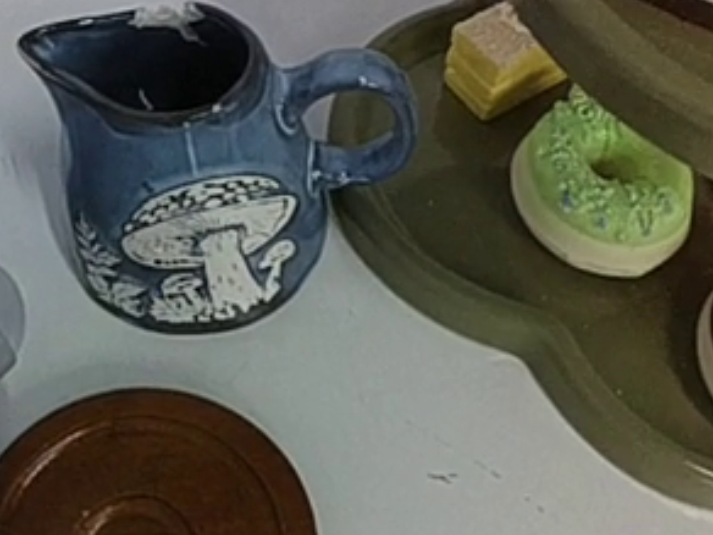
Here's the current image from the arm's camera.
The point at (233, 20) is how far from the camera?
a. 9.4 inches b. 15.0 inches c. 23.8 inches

a.

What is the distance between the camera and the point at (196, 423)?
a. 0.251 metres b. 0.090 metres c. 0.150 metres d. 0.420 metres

a.

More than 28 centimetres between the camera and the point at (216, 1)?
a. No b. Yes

b.

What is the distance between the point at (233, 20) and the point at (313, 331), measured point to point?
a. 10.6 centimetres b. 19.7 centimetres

a.

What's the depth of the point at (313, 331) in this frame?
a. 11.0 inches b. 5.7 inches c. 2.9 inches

a.

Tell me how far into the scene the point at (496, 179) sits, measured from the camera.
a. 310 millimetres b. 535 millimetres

a.

